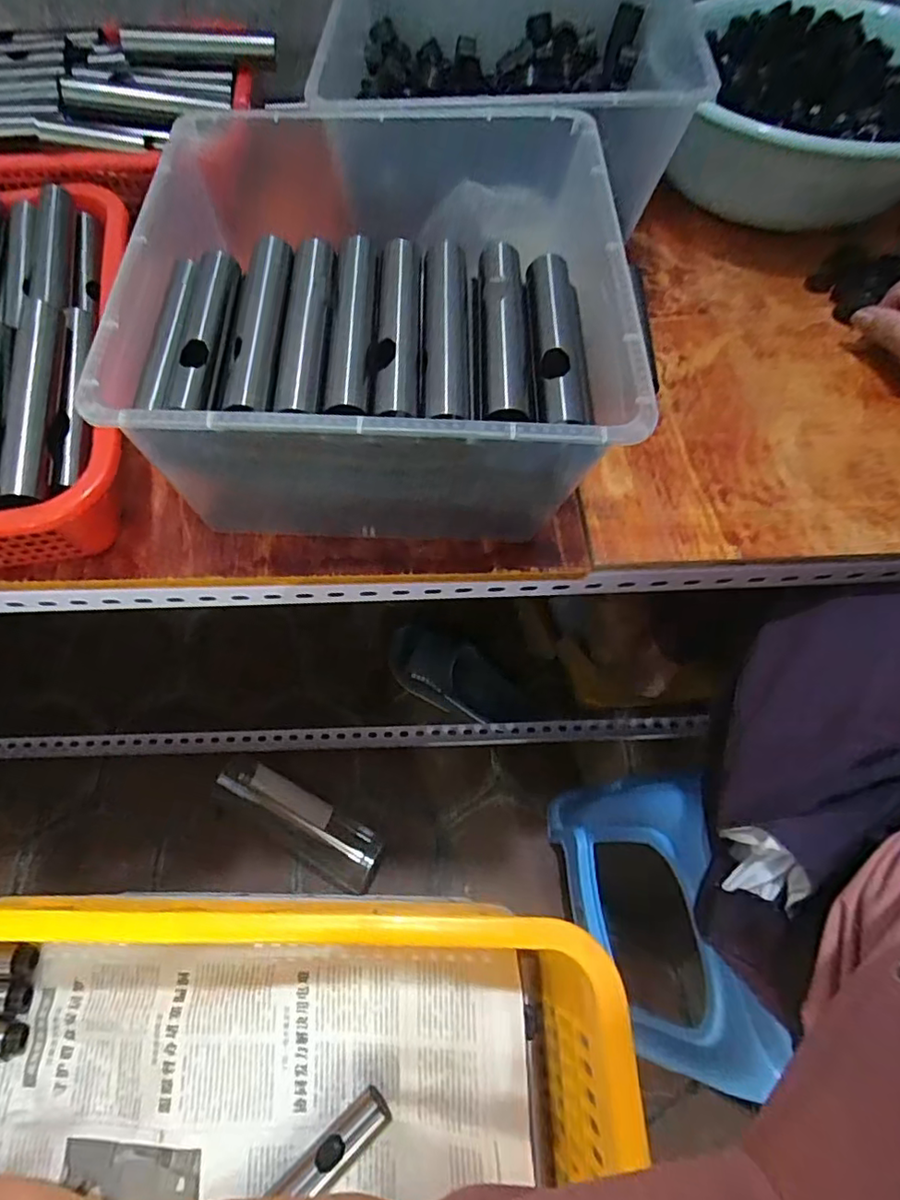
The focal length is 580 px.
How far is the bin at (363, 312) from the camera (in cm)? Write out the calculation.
Opposite edges: (75, 402), (659, 402)
Physical size ≈ 42.8 cm
Apparent size = 659 − 75 = 584 px
Distance from the camera = focal length × physical size / apparent size = 580 × 42.8 / 584 = 42.5 cm
